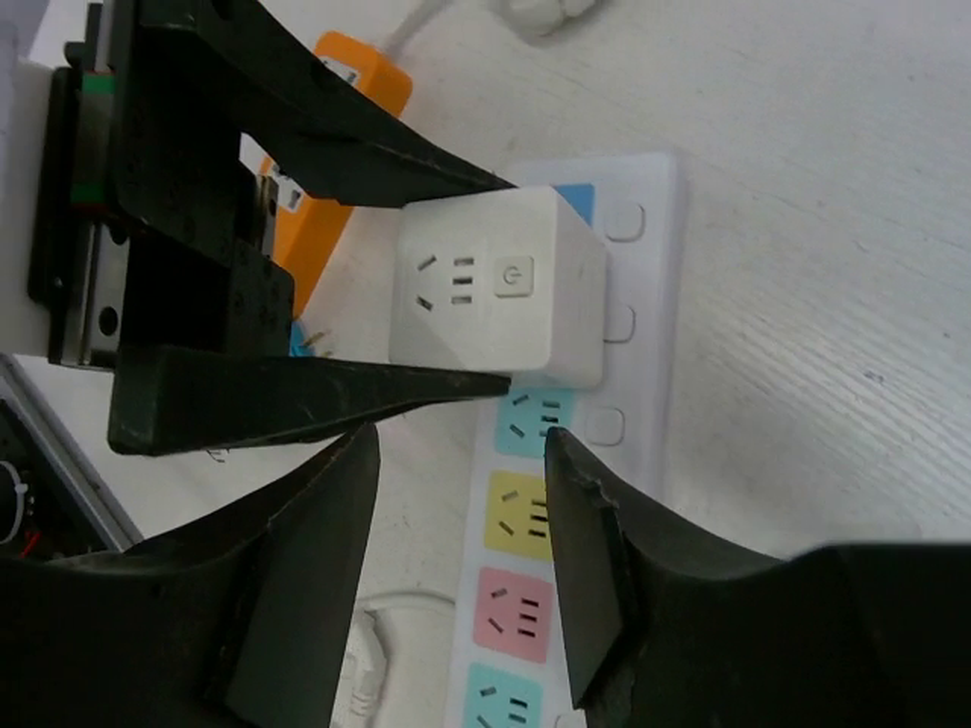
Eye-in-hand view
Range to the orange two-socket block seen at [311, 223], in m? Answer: Maybe 0.331 m.
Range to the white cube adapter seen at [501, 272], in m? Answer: Maybe 0.186 m.
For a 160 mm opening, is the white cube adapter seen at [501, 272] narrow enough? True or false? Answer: true
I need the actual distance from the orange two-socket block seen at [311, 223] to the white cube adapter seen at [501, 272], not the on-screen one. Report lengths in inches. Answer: Best guess: 7.2 in.
